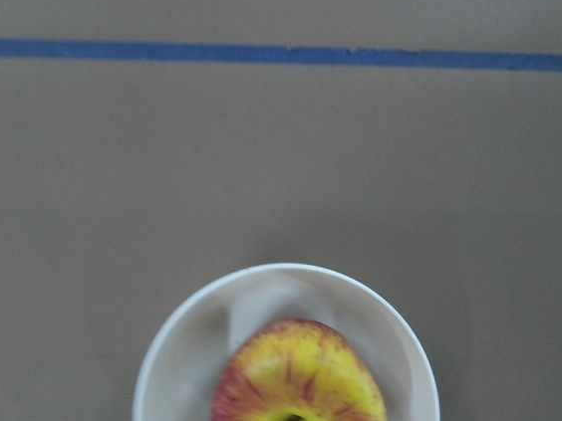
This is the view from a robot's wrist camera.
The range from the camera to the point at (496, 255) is 10.8 inches.
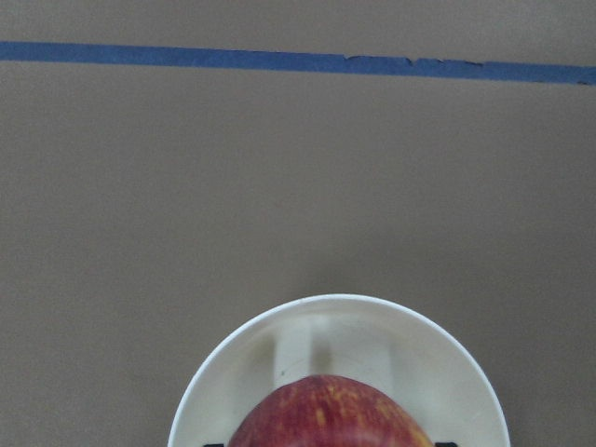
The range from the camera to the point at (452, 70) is 8.4 inches.
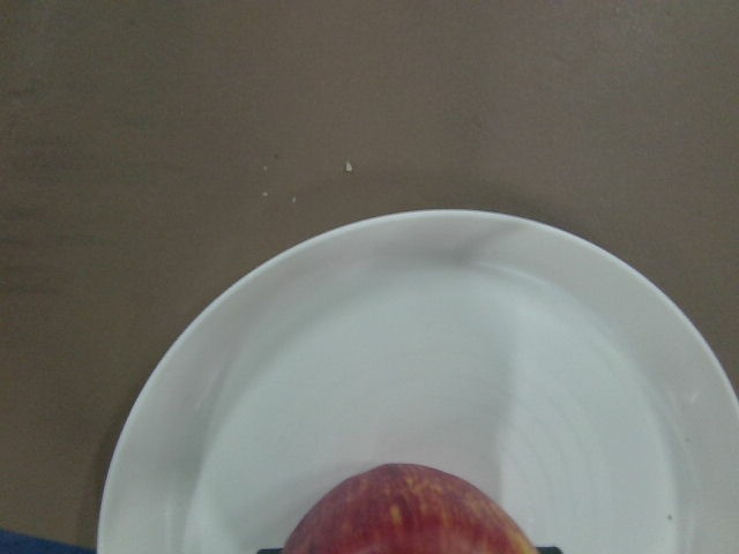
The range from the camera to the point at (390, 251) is 6.8 inches.
